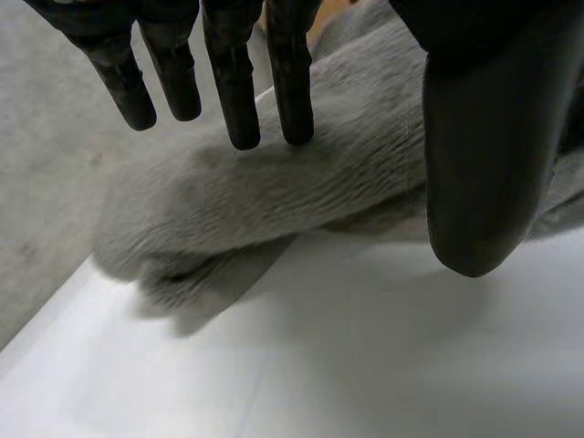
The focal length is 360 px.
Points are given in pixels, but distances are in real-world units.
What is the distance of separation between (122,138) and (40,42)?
0.689 feet

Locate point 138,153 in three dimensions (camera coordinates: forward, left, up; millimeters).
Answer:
(745, 323, 143)

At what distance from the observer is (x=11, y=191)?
0.556 meters

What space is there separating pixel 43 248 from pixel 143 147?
289 mm

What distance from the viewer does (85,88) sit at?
69.3 cm

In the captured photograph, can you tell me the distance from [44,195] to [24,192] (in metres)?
0.028

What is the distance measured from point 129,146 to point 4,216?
263mm

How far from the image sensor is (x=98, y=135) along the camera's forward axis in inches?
27.07

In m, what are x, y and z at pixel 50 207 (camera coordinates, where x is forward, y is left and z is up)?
(0.593, 0.404, 0.024)

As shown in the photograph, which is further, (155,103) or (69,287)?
(155,103)

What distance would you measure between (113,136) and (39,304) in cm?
34.3

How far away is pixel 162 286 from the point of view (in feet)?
0.565

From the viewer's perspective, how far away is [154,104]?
809mm

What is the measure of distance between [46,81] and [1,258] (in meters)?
0.329

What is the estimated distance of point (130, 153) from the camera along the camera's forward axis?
0.731m

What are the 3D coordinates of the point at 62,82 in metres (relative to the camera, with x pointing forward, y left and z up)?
(0.662, 0.430, 0.261)

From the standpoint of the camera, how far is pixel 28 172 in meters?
0.581

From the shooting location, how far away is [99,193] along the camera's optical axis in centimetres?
66.0

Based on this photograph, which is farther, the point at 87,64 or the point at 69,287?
the point at 87,64

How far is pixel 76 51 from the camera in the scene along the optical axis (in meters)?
0.699
